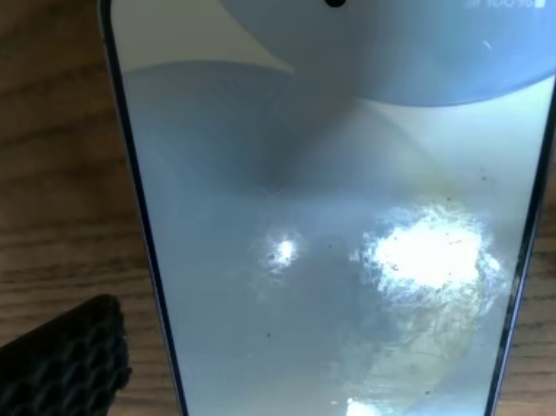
How far are you from the phone located at (342, 86)? Measure from the fingertips. Give it in centimetres. Reply in plain English.
Answer: From the fingertips, the distance to the phone located at (342, 86) comes to 4.8 cm.
